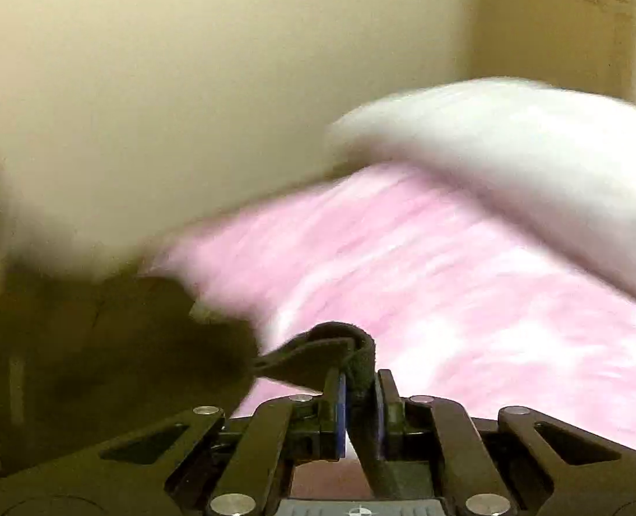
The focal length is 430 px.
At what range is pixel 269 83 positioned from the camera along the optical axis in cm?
125.1

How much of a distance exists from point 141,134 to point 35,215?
0.40 meters

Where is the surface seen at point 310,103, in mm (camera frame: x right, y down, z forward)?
(-28, -498, 1349)

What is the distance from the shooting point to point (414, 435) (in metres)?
0.09

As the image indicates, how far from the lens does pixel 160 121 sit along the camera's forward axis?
3.796ft

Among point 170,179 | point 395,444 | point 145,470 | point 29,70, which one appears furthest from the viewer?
point 170,179

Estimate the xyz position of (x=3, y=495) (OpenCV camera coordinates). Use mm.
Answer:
(-51, 37, 48)

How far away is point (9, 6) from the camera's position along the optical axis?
2.580 ft

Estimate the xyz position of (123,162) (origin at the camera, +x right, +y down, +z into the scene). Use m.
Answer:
(-0.568, -0.279, 1.159)

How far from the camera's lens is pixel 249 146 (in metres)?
1.32

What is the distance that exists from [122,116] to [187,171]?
270 millimetres

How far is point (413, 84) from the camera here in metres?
1.48

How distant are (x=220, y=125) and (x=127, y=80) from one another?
31.9 centimetres

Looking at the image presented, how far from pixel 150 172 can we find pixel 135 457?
1.27m

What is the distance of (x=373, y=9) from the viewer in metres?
1.27

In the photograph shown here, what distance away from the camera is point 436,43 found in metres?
1.44

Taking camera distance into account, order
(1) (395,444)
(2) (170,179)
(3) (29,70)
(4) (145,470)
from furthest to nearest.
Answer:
(2) (170,179), (3) (29,70), (1) (395,444), (4) (145,470)

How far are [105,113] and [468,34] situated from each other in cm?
134.3

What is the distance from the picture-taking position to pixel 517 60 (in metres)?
1.46

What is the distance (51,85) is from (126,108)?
0.776 feet

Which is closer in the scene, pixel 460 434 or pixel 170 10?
pixel 460 434

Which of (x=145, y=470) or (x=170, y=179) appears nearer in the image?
(x=145, y=470)

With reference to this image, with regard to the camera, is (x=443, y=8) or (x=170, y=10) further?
(x=443, y=8)
